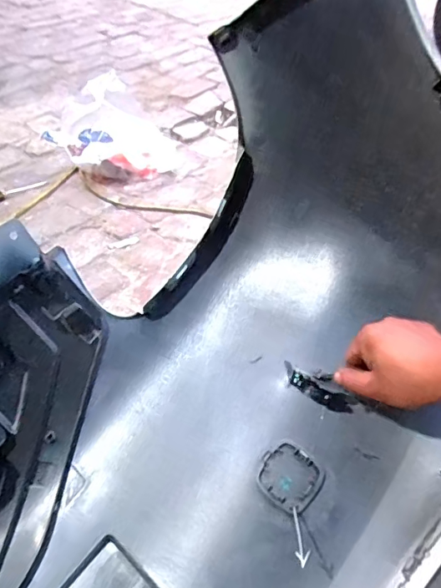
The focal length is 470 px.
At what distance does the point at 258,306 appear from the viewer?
617mm

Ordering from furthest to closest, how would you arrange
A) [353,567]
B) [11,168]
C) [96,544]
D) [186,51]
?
[186,51] > [11,168] > [96,544] > [353,567]

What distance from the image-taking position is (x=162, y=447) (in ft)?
1.873

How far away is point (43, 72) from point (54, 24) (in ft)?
1.586

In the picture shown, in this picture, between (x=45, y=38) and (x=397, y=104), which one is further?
(x=45, y=38)

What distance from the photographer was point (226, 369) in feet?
1.948

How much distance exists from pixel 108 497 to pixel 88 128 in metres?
1.007

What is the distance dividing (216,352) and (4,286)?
275 millimetres

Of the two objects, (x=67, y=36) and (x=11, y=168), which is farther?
(x=67, y=36)

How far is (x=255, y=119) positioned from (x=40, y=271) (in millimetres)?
335

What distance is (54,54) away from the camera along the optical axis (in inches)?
72.05

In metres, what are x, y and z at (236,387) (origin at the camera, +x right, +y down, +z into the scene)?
(0.020, 0.115, 0.577)

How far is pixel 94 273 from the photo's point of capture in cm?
102.3

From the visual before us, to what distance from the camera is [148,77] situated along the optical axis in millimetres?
1766

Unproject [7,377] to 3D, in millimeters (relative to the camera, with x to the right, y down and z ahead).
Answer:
(-266, 105, 588)

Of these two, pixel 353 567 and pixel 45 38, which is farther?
pixel 45 38

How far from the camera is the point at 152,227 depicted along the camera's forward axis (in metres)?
1.150

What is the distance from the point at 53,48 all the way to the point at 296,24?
166.7 centimetres

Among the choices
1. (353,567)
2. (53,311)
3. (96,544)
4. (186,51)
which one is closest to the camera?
(353,567)

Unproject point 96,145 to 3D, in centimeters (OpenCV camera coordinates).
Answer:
(-32.5, -38.9, 123.3)

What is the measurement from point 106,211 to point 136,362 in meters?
0.656

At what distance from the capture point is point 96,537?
542mm

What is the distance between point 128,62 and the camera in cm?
184.1
